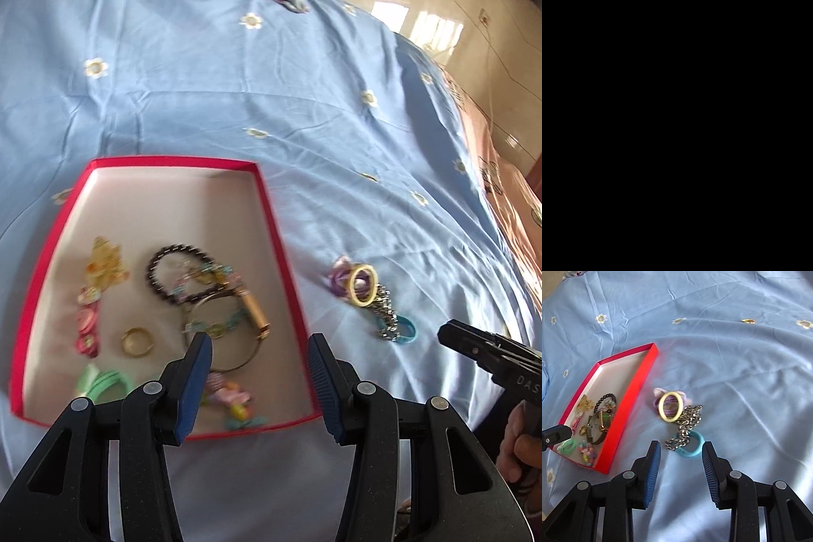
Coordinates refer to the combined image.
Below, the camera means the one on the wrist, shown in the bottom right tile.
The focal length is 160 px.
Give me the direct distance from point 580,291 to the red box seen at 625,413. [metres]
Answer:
Around 0.63 m.
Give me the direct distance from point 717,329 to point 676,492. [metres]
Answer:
Around 0.30 m.
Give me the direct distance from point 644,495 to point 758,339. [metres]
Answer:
Around 0.28 m.
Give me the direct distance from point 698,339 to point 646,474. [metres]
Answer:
Around 0.28 m.
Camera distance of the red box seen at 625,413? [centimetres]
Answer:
Around 24 cm.
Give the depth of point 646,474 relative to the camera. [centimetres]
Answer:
Around 8 cm.
